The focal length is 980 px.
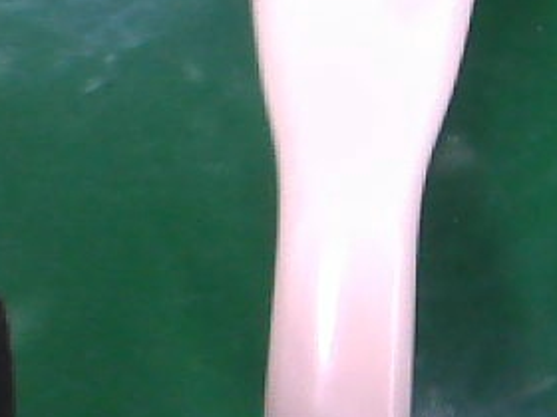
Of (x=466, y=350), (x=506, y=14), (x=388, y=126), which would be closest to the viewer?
(x=388, y=126)

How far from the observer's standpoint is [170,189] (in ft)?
0.73

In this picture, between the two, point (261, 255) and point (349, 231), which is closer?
point (349, 231)

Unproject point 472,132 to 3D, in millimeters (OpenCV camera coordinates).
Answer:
(43, -17, 217)

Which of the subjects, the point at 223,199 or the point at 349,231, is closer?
the point at 349,231

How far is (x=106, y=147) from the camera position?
0.22 metres

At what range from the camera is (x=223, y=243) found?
22.7 centimetres

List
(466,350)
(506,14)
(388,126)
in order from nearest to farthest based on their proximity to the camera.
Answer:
(388,126) → (506,14) → (466,350)

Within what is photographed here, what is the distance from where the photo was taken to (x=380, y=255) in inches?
6.29

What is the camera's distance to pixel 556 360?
0.758 feet

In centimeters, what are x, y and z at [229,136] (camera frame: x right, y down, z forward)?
(-1.1, -1.6, 22.0)

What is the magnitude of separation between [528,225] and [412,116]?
75 mm

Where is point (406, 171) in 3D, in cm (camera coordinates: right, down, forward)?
(2.1, -0.6, 16.0)

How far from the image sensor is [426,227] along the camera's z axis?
0.22 metres

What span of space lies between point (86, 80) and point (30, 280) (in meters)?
0.05

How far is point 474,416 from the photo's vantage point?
0.774 ft

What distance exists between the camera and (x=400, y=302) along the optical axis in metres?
0.16

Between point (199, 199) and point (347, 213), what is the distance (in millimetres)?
71

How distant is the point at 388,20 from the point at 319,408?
0.06 m

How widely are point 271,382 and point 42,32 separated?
97mm

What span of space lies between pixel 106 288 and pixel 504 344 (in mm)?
93

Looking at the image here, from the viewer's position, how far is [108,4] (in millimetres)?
213

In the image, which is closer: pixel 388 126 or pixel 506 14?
pixel 388 126
